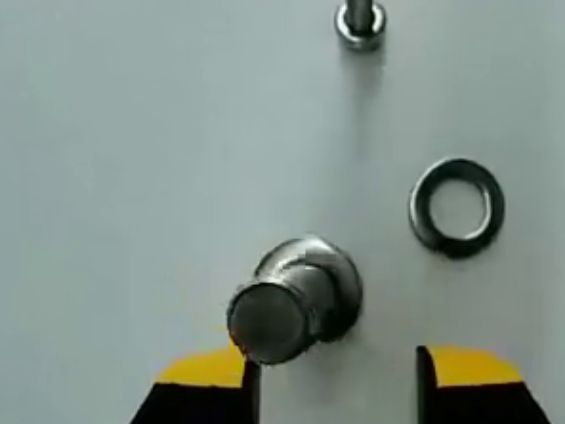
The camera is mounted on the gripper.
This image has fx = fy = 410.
[request] Give the depth of pixel <147, 60> relative to the camera.
[reply] about 17 cm
[request] Would pixel <155, 121> be farther from the viewpoint than pixel <501, 207>? Return a boolean.
[reply] true
[request] Checking: how far is pixel <243, 165> from my camera right now?
[reply] about 16 cm
[request] Estimate the distance between the camera and pixel <354, 113>.
[reply] about 15 cm
[request] please estimate depth for pixel <470, 71>
[reply] about 14 cm
[request] Are the camera and pixel <556, 92> separated by more than 7 cm? Return a boolean.
[reply] true
